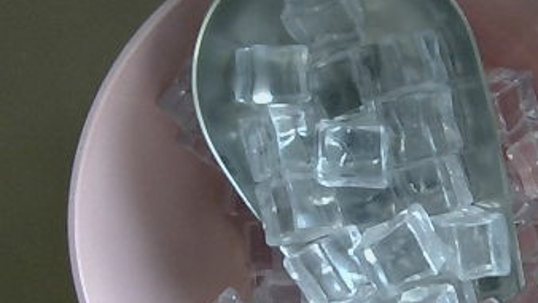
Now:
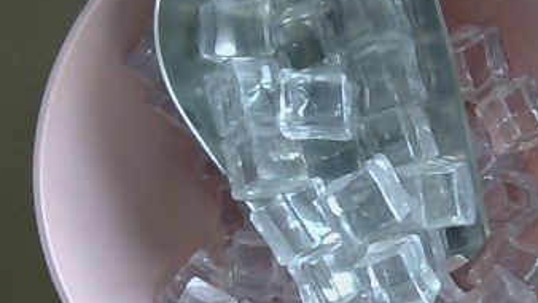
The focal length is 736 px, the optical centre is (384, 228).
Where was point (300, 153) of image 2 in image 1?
[333, 198]
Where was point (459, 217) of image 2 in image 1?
[493, 267]
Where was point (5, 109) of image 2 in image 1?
[32, 138]
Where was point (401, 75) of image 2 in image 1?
[438, 123]
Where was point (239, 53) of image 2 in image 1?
[275, 99]
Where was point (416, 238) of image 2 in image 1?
[450, 287]
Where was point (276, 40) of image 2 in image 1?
[312, 86]
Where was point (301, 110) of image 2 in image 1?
[340, 162]
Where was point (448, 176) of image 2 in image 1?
[484, 227]
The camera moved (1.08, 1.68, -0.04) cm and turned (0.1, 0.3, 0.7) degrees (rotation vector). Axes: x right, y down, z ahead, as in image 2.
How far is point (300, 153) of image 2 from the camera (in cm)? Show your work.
Match in image 1: (333, 198)
Lens distortion: small
Without the rotation = (333, 198) rotated by (-0.1, -0.3, -0.7) degrees = (329, 200)
Shift in y = 200 - 153 = 47 px
Pixels from centre = 200 - 228 = -28 px
Depth = (focal length × move down - pixels from centre × move ahead) / shift = (736 × 1.68 - (-28) × (-0.04)) / 47 = (1236.48 - 1.12) / 47 = 1235.36 / 47 = 26.3 cm
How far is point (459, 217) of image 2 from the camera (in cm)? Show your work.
Match in image 1: (493, 267)
Lens distortion: small
Without the rotation = (493, 267) rotated by (-0.1, -0.3, -0.7) degrees = (490, 267)
Shift in y = 267 - 217 = 50 px
Pixels from centre = 267 - 228 = 39 px
Depth = (focal length × move down - pixels from centre × move ahead) / shift = (736 × 1.68 - 39 × (-0.04)) / 50 = (1236.48 - (-1.56)) / 50 = 1238.04 / 50 = 24.8 cm
